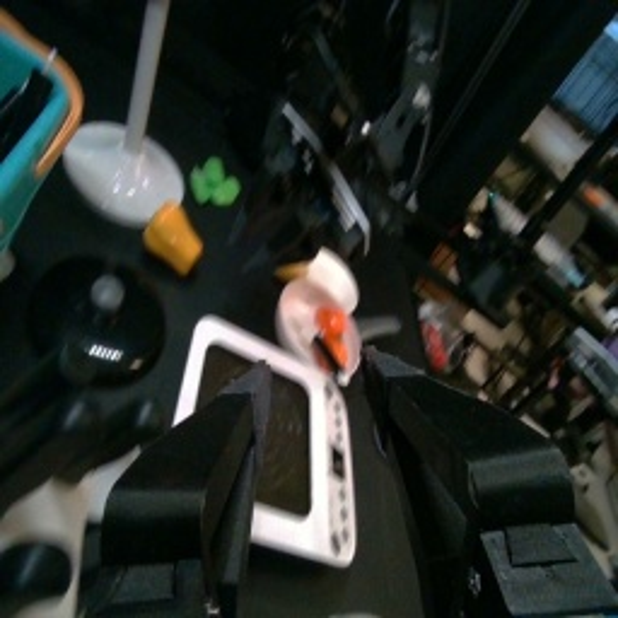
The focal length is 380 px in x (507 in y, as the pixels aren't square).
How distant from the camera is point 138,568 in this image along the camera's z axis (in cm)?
6.8

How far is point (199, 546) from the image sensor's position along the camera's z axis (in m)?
0.068

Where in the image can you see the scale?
(281,435)

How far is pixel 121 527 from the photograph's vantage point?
69mm

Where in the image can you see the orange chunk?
[170,235]

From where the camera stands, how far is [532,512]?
71 mm

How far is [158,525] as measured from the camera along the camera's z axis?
6.9cm
